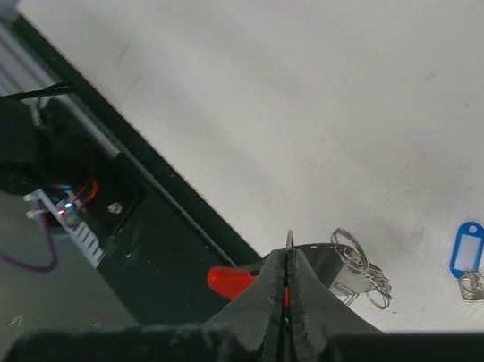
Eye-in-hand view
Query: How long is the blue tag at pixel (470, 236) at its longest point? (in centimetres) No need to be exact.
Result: 5 centimetres
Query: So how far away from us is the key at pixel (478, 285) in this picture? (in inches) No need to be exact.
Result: 12 inches
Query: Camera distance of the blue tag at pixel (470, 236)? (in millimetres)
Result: 318 millimetres
